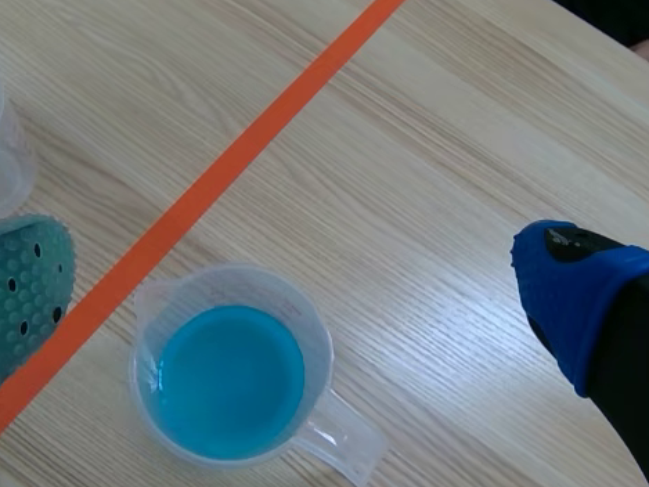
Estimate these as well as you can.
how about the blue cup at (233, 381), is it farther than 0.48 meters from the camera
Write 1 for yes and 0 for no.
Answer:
0
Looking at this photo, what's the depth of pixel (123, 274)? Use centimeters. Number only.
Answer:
34.8
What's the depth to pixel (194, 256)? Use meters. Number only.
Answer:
0.360
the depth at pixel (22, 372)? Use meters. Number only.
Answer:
0.318
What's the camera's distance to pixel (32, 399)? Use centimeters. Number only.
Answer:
31.5
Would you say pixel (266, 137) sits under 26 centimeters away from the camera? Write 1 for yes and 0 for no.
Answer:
0
